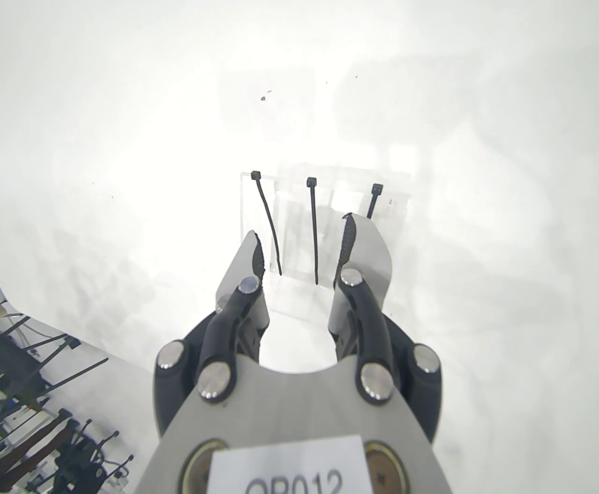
In this photo, of point [196, 155] and point [199, 224], the more distant one is point [199, 224].
Between point [250, 227] and point [493, 69], the one closer to the camera is point [493, 69].
The scene depth at point [451, 392] is 16.4 cm.
The distance from the camera to point [124, 233] is 22.3 cm.
Along the camera's viewing axis, point [124, 242] is 22.8 cm out.
